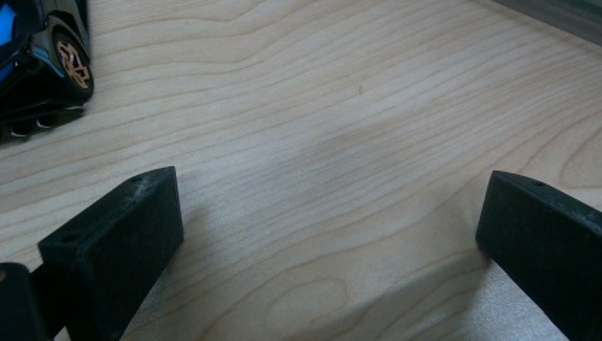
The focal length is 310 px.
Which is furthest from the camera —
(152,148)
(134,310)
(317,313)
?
(152,148)

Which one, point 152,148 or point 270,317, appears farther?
point 152,148

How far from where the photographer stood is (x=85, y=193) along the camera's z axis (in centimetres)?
10.1

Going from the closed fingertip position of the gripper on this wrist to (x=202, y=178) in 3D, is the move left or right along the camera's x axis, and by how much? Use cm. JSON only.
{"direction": "left", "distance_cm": 4.3}

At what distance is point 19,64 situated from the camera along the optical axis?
3.58 inches

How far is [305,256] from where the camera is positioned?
93mm

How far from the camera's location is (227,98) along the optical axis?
0.386ft

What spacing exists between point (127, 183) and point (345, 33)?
10.6cm

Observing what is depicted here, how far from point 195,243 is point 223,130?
0.135 ft

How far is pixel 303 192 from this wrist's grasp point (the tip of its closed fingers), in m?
0.015

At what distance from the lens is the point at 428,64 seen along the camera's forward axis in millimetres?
126

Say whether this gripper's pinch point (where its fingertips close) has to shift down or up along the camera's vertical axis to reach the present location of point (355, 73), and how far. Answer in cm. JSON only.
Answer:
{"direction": "up", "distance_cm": 4.7}

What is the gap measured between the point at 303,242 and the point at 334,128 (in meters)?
0.043

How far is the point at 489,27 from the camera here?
0.135 m

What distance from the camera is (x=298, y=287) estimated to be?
0.089 meters

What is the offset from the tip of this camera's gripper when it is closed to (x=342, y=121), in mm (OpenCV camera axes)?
(6, -26, 0)

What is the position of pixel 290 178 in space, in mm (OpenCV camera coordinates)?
(-4, 3, 104)

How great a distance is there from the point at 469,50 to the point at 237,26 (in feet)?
0.327

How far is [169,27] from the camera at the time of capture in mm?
134

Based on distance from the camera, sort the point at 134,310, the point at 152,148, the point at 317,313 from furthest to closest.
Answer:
the point at 152,148 → the point at 317,313 → the point at 134,310

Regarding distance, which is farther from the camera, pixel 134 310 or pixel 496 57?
pixel 496 57

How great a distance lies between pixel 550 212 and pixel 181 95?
118mm

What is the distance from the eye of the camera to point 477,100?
0.118 m

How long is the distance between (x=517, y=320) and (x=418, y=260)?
0.100 feet

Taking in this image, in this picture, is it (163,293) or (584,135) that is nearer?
(163,293)

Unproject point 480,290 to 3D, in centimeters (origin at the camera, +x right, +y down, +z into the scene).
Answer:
(5.2, 3.5, 8.9)

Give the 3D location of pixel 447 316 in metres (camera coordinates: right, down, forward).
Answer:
(0.041, 0.041, 0.086)
